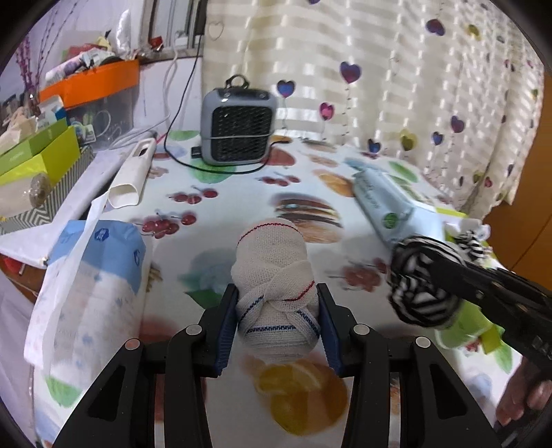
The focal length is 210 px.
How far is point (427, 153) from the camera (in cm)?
52.3
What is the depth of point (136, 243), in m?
0.149
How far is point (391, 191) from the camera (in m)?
0.257
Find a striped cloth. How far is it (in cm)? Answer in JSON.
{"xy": [276, 308], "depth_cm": 9.3}
